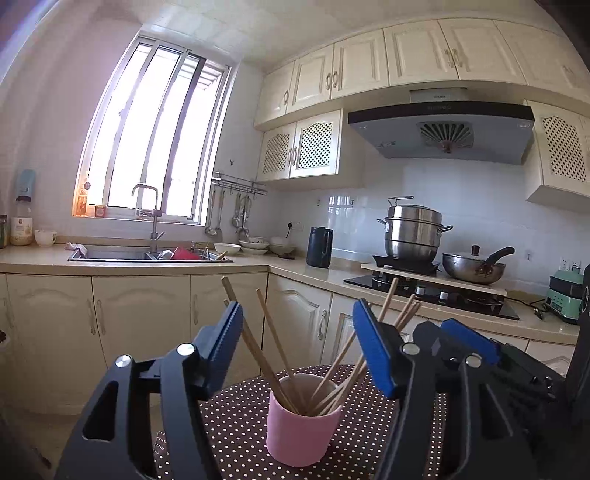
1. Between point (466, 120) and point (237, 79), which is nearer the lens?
Point (466, 120)
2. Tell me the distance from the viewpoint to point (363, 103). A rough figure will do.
1.05 meters
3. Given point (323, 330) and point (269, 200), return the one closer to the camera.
Point (323, 330)
